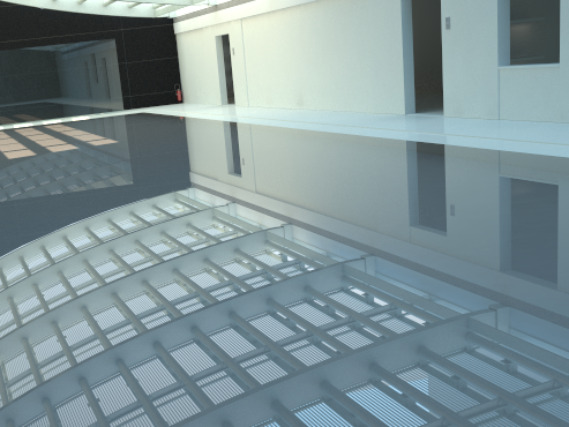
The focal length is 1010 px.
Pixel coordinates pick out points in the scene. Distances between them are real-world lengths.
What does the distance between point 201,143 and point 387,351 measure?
51.5 feet

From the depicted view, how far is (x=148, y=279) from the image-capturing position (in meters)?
7.87

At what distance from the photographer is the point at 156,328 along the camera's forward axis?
249 inches

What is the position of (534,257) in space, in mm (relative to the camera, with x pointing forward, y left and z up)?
(7408, -1775, -334)

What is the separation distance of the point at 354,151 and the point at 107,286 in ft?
29.0

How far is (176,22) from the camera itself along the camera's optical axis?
4086cm

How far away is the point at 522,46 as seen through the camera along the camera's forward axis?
20397 mm

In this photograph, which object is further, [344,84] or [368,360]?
[344,84]

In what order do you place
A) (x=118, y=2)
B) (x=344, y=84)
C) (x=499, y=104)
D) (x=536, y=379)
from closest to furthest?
1. (x=536, y=379)
2. (x=499, y=104)
3. (x=344, y=84)
4. (x=118, y=2)

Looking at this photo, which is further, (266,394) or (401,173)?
(401,173)

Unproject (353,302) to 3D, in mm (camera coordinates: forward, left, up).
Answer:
(6553, -446, -578)

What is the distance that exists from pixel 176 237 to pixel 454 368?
16.8 ft

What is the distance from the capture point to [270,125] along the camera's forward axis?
78.9ft

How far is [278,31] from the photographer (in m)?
29.6

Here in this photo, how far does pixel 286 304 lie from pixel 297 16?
22.1 meters

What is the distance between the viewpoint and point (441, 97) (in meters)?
27.1

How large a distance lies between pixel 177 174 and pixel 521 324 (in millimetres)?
10177

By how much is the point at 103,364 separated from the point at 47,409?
75cm

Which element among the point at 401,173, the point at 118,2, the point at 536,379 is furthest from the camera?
the point at 118,2

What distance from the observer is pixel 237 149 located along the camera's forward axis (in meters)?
18.7

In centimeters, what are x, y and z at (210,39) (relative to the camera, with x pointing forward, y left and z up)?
(3644, 261, 586)

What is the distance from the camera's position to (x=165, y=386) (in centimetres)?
512

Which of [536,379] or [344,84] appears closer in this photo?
[536,379]
